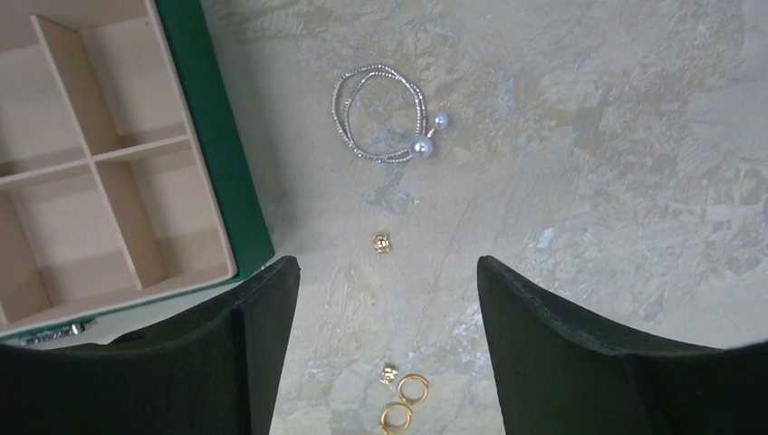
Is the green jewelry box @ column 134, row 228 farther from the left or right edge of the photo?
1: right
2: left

1

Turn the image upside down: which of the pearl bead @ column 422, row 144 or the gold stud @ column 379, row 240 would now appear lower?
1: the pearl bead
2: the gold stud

1

